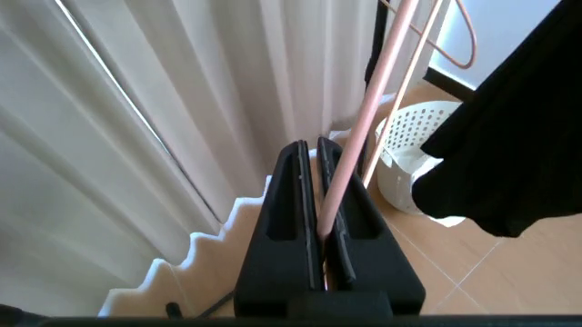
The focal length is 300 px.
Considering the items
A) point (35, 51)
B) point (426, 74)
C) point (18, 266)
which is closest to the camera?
point (35, 51)

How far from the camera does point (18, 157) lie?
611mm

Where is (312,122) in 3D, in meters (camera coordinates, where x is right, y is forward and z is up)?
(0.097, 1.198, 0.168)

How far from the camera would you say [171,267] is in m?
1.212

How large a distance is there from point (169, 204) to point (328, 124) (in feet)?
2.371

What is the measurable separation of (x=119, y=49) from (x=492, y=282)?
1.344 m

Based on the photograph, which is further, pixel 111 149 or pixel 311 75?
pixel 311 75

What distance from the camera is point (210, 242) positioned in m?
1.262

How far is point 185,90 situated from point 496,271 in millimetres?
1223

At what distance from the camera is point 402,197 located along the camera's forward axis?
3.681 ft

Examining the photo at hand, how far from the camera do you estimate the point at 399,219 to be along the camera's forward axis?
1231 mm

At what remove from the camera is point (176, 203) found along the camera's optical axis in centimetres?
105.2

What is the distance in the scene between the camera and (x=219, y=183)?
3.681ft

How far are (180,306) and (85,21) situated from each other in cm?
98.8

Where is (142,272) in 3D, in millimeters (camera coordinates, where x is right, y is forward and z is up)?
(-573, 1159, -430)

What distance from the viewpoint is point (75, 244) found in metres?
0.849

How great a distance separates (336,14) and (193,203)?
2.557 ft

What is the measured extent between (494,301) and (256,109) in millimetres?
1049

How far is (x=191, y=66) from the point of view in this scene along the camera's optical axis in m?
0.734

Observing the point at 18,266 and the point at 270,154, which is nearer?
the point at 18,266

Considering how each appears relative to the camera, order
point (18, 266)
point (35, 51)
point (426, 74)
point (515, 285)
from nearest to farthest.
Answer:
point (35, 51), point (18, 266), point (515, 285), point (426, 74)

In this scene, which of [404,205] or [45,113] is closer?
[45,113]

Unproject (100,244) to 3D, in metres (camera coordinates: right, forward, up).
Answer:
(-0.585, 0.918, -0.253)
